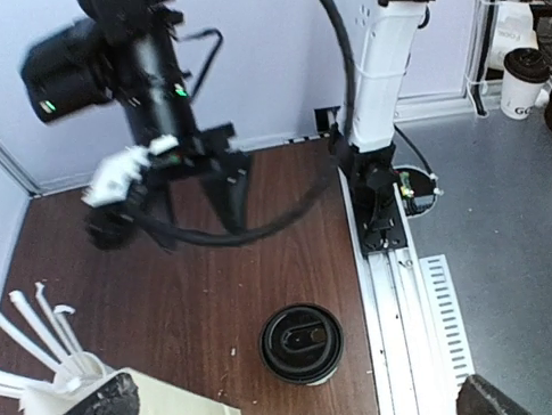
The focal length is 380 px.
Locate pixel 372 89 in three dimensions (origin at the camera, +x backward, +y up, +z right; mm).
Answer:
(-385, 125, 102)

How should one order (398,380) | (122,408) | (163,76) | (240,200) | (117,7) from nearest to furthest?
(122,408), (117,7), (163,76), (240,200), (398,380)

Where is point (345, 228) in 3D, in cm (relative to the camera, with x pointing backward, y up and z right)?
(-57.3, -3.2, 10.5)

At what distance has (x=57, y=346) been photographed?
405 mm

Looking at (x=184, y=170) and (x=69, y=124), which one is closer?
(x=184, y=170)

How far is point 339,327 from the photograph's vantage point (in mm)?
378

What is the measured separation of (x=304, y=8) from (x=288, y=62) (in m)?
0.103

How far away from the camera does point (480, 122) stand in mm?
626

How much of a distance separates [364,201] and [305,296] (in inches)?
6.46

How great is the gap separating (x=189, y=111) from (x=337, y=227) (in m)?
0.339

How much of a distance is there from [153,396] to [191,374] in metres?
0.246

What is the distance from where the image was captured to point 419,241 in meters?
0.529

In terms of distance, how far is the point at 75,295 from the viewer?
60.5 cm

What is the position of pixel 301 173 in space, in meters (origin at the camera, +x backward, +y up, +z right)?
(-0.649, 0.057, 0.043)

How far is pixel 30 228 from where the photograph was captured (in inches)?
28.75

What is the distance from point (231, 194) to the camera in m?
0.299

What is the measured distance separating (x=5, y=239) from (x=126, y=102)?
677 mm

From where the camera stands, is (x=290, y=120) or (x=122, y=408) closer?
(x=122, y=408)

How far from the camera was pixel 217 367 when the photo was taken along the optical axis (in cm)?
49.2

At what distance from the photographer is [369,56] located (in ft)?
1.172

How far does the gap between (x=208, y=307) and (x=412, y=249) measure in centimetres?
30.8

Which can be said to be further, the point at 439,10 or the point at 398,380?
the point at 439,10

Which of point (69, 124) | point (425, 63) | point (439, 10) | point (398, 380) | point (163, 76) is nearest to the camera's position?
point (163, 76)
